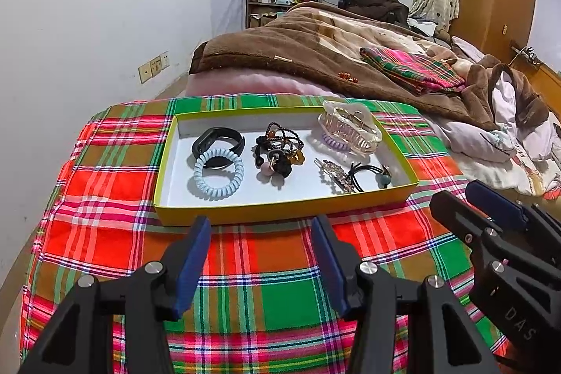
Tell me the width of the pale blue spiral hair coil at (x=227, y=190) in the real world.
53 mm
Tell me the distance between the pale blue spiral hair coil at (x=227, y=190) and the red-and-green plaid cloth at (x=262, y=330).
141 mm
